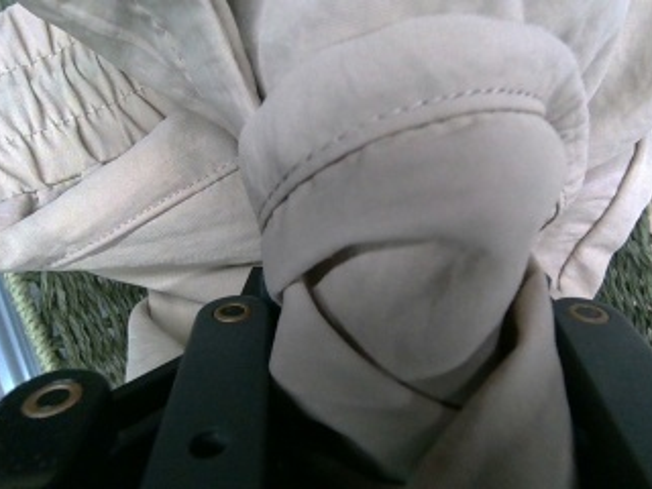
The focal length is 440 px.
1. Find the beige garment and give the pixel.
x=404, y=204
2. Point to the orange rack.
not in frame
